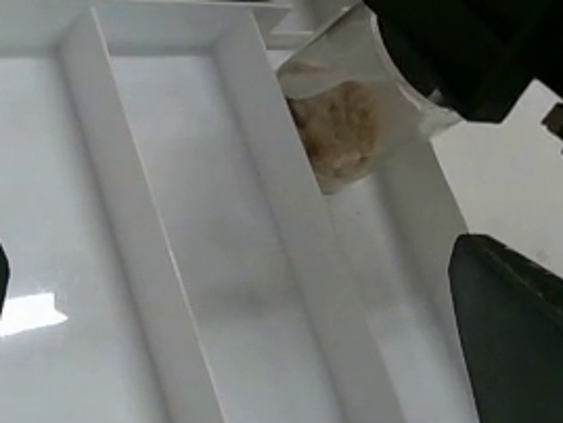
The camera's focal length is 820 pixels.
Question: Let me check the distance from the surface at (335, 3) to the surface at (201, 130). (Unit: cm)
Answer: 11.7

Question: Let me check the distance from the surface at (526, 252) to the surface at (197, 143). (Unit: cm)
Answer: 22.3

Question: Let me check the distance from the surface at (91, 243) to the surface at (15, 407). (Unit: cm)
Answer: 6.6

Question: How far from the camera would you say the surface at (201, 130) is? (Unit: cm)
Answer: 35.9

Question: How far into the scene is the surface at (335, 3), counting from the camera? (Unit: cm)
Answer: 42.4

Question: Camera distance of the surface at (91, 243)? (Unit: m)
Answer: 0.305

